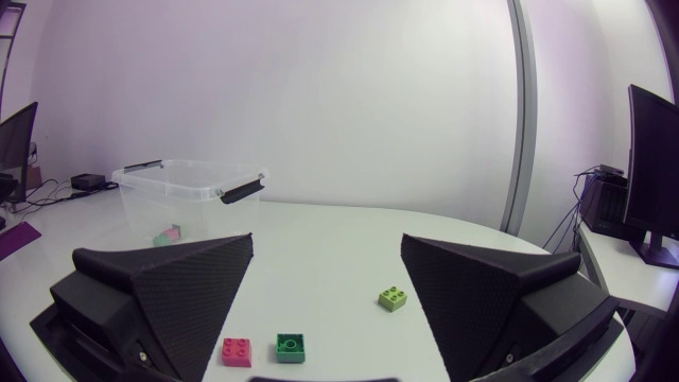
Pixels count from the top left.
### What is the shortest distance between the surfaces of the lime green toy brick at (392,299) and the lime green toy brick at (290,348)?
0.137 m

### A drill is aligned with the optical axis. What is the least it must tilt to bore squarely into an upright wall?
15°

